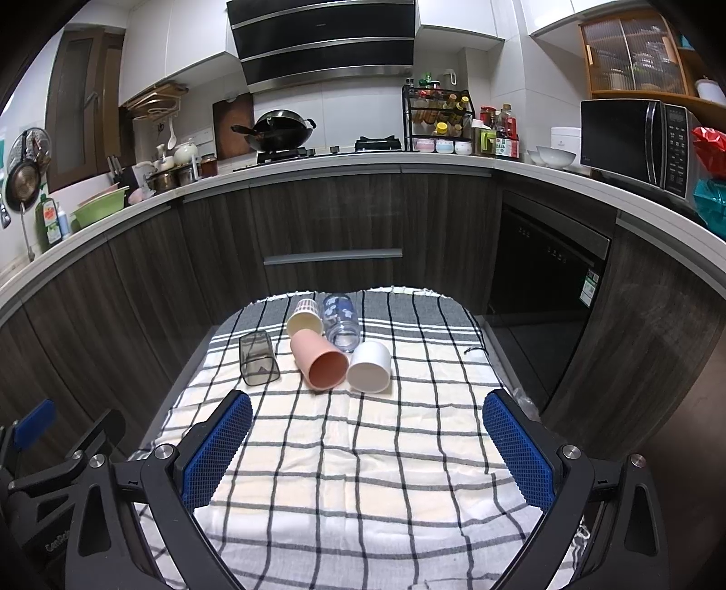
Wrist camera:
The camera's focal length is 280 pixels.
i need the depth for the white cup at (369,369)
The white cup at (369,369) sits 40.6 cm from the camera.
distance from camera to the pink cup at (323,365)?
In this image, the depth of the pink cup at (323,365) is roughly 44.8 cm.
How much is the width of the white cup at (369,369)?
In reality, the white cup at (369,369) is 6.2 cm wide.
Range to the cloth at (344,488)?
The cloth at (344,488) lies at roughly 29.0 cm from the camera.
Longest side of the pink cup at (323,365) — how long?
The overall length of the pink cup at (323,365) works out to 11.2 cm.
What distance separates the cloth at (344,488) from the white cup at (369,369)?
The cloth at (344,488) and the white cup at (369,369) sit about 17.6 cm from each other.
